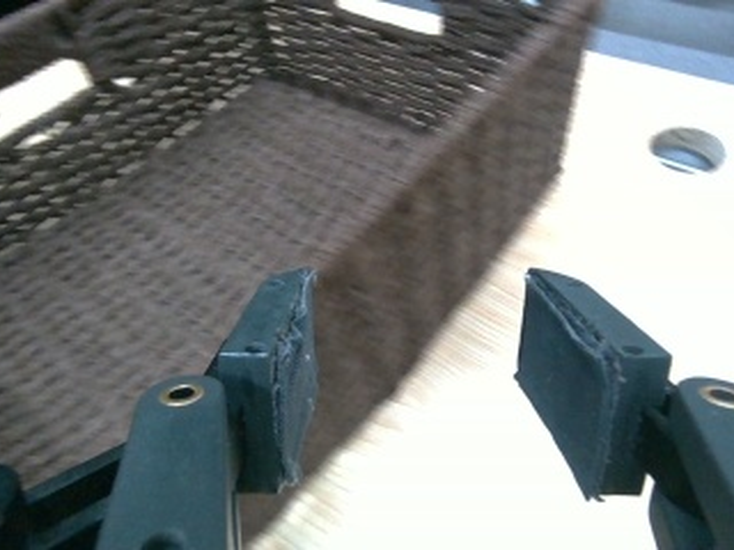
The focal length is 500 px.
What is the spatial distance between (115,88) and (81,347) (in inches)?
6.51

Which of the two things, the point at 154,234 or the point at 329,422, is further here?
the point at 154,234

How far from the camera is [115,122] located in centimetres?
32.7

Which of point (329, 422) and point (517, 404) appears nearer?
point (329, 422)

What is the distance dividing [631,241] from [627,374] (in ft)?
0.828

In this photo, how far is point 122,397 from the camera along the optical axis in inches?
9.84

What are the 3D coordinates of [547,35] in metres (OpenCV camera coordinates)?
(0.076, -0.101, 0.208)

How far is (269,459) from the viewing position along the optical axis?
72 mm

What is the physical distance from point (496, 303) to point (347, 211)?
0.104 m

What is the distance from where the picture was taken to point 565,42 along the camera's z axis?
8.91 inches

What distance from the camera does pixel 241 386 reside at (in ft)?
0.228

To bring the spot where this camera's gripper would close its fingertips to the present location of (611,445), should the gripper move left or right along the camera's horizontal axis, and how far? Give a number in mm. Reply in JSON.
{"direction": "right", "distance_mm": 25}

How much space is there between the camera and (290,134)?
35.3 centimetres

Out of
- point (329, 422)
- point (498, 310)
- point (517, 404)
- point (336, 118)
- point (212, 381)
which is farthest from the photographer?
point (336, 118)

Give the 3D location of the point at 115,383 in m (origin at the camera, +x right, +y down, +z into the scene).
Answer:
(-0.128, 0.055, 0.255)

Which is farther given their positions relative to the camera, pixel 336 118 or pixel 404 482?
pixel 336 118

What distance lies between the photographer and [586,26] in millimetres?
237

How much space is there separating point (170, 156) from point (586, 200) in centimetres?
28.1

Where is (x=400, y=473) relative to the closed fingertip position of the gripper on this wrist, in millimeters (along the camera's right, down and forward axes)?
(5, 84, 115)

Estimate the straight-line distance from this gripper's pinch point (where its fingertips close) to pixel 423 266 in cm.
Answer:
9.9

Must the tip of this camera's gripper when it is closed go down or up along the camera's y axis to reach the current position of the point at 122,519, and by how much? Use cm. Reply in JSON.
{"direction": "down", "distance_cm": 1.7}

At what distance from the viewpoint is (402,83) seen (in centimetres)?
33.3

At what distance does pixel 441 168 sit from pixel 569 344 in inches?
4.45

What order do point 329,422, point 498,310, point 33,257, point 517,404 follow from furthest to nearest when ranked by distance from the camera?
point 33,257 > point 498,310 > point 517,404 > point 329,422

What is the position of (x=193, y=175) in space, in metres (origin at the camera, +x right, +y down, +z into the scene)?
(-0.117, -0.067, 0.338)

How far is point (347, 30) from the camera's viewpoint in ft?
1.092
